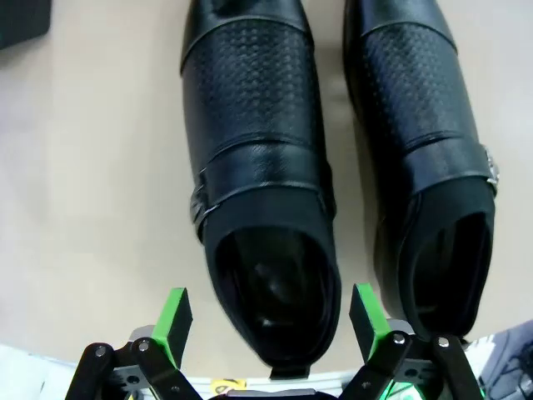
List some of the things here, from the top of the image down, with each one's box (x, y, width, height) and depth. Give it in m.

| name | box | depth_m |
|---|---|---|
| black leather shoe | [182, 0, 159, 376] | 0.126 |
| black leather shoe | [344, 0, 154, 337] | 0.128 |

